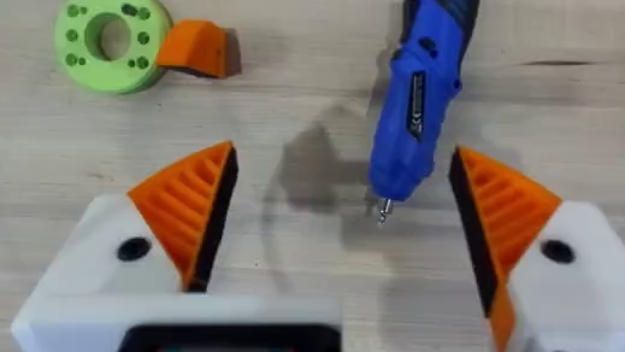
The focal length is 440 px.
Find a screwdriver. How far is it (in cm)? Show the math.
Position in the image: (426, 75)
Edge pixels: (390, 69), (460, 85)
Apparent size = √((460 − 390)² + (85 − 69)²) = 72 px
True size ≈ 5.4 cm
Depth = focal length × true size ÷ apparent size = 440 × 5.4 ÷ 72 = 33.0 cm
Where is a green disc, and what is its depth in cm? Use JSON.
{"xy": [112, 35], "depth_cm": 36.3}
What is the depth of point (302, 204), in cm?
36.3
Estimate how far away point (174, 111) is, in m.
0.365
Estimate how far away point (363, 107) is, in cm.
35.9
